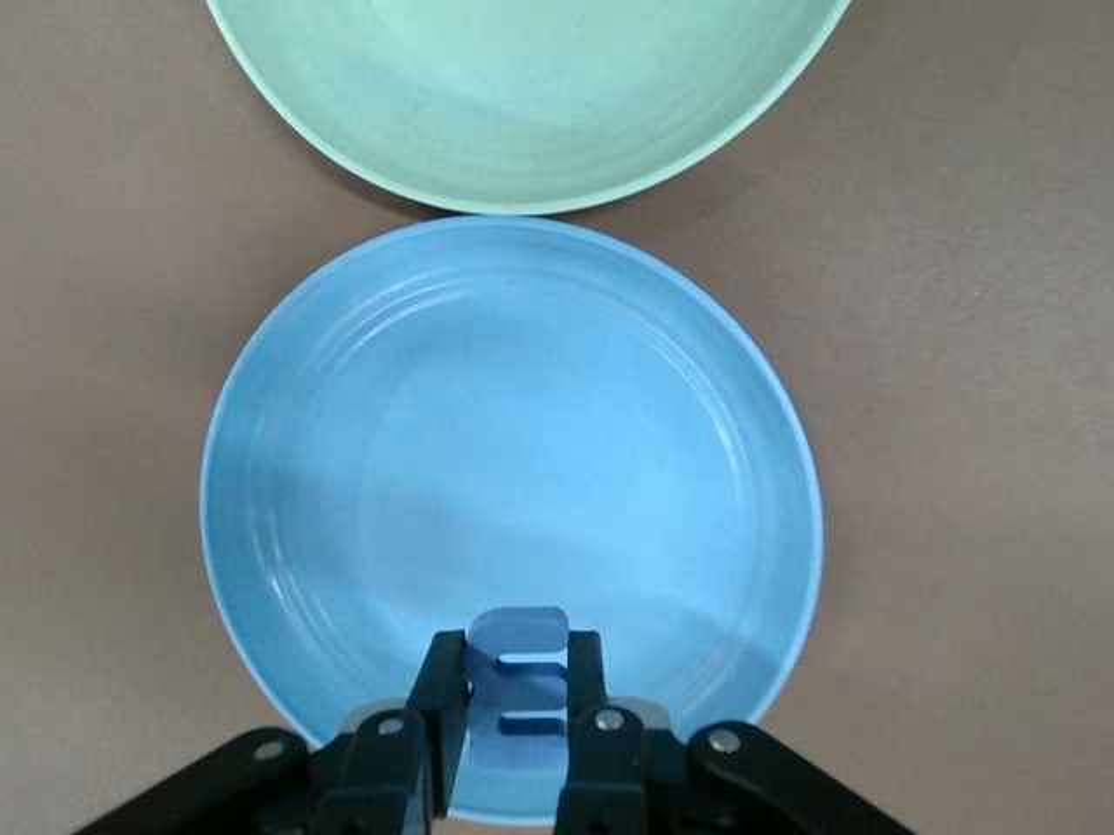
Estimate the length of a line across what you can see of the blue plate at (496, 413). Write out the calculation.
Real size ≈ 19.1 cm
Edge pixels: (202, 485), (812, 470)
Apparent size = √((812 - 202)² + (485 - 470)²) = 610 px
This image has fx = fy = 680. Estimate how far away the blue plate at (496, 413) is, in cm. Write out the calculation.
Depth = focal length × real size / apparent size = 680 × 19.1 / 610 = 21.3 cm
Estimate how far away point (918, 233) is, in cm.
20.6
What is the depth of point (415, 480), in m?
0.236
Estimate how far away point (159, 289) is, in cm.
24.4
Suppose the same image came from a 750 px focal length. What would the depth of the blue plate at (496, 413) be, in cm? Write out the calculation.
Depth = focal length × real size / apparent size = 750 × 19.1 / 610 = 23.5 cm
